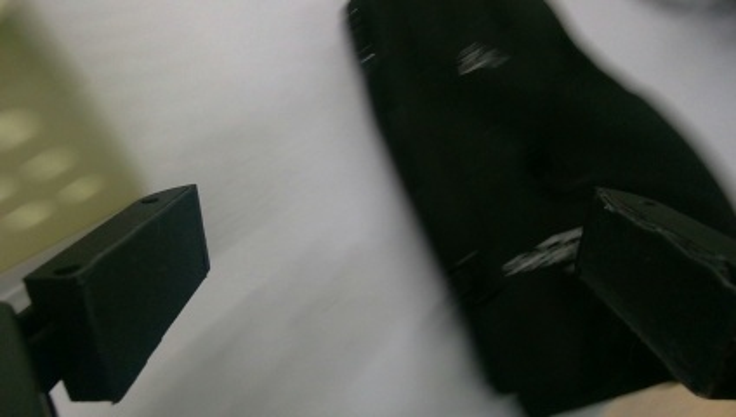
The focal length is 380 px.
<question>Range to the point at (521, 174)? Tell me briefly.</question>
<answer>Somewhere near 6.7 inches.</answer>
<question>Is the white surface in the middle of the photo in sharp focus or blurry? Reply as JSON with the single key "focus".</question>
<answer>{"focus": "blurry"}</answer>
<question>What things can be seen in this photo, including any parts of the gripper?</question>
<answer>Two dark gripper jaws, a black item with pale markings, a white surface and part of a yellowish object with pale spots are in view.</answer>
<question>Distance between the point at (521, 174) and the spot at (216, 273) please
Tell me briefly.</question>
<answer>Best guess: 5.3 inches.</answer>
<question>Is the spot at (224, 66) less than 10 inches from the camera?</question>
<answer>Yes</answer>
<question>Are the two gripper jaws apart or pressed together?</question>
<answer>Apart</answer>
<question>What's the camera's distance to the spot at (342, 25)? Tell me briefly.</question>
<answer>Maybe 7.7 inches.</answer>
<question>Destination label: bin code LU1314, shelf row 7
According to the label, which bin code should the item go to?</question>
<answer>LU1314</answer>
